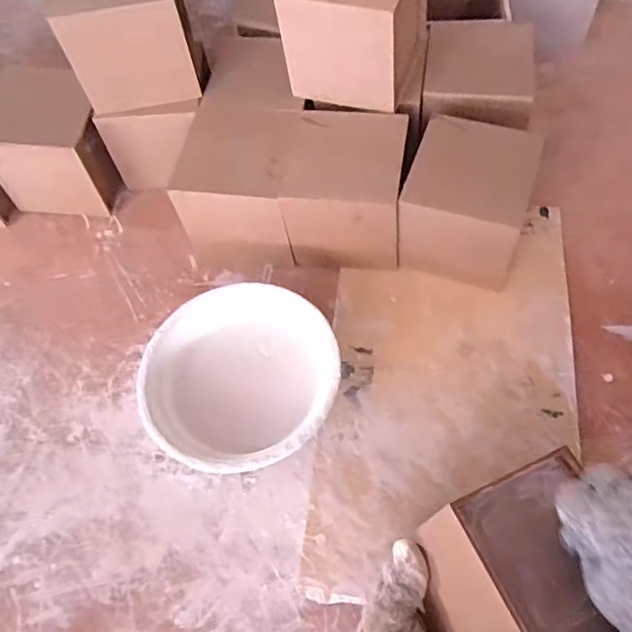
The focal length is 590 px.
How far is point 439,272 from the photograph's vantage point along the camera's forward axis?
59.1 centimetres

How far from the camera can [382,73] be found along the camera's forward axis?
1.718 feet

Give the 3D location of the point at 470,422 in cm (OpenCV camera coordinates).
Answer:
(13.9, 9.5, 52.0)

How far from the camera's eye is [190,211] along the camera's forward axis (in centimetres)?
57.1

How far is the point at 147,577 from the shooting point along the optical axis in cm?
49.3

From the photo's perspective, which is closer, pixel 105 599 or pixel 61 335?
pixel 105 599

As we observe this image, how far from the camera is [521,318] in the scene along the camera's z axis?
56.5 centimetres

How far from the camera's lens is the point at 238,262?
63.1 cm

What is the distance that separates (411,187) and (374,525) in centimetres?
28.9

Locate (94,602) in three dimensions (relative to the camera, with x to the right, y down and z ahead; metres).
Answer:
(-0.177, 0.230, 0.487)

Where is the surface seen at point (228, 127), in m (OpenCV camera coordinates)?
(-0.087, -0.188, 0.584)

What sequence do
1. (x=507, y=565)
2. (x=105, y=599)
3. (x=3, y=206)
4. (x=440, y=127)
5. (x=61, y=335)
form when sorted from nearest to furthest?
(x=507, y=565)
(x=105, y=599)
(x=440, y=127)
(x=61, y=335)
(x=3, y=206)

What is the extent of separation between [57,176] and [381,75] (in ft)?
1.20

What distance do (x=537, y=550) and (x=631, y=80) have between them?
633 millimetres

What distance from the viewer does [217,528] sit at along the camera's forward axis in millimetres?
503

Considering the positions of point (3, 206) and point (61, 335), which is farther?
point (3, 206)

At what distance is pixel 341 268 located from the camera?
614 mm

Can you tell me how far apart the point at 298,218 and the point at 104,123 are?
23.5 centimetres

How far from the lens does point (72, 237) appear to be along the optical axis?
675mm

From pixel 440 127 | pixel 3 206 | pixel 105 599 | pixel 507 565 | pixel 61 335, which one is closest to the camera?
pixel 507 565

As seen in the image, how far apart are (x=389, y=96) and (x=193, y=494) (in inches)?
15.89

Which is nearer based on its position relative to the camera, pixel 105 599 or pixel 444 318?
pixel 105 599

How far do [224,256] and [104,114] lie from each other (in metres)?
0.19
